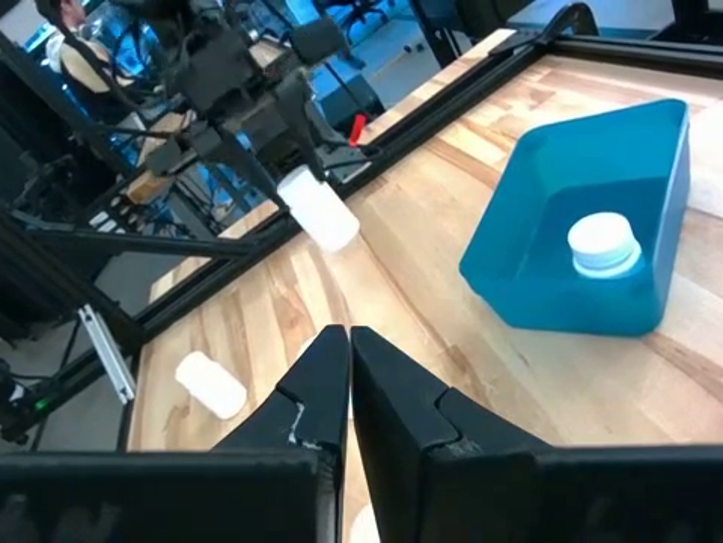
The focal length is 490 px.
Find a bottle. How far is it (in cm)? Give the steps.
Location: (606, 248)
Opposite edges: (597, 213), (612, 277)
Span in pixels = sqrt((612 - 597)**2 + (277 - 213)**2) = 66 px
Actual span ~ 4.4 cm
Distance from the camera = focal length * actual span / span in pixels = 490 * 4.4 / 66 = 32.7 cm
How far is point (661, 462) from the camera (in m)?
0.035
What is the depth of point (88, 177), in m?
2.017
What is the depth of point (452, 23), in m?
1.233
